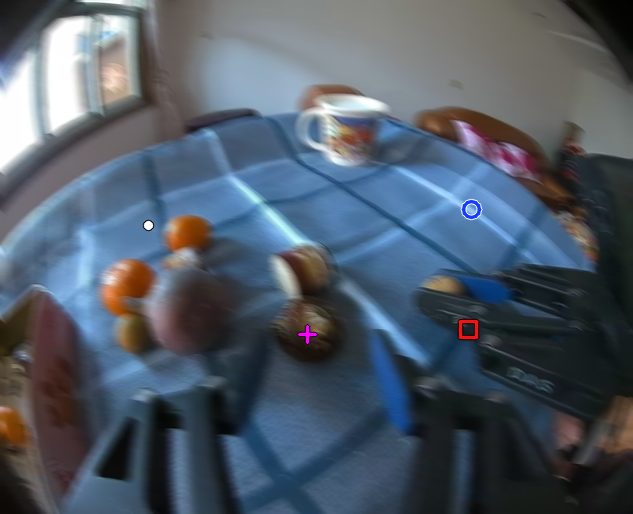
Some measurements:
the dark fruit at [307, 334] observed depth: 0.126 meters
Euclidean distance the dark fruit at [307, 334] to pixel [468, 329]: 0.090 meters
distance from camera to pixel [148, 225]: 0.221 meters
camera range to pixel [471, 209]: 0.253 meters
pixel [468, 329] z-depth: 0.115 meters
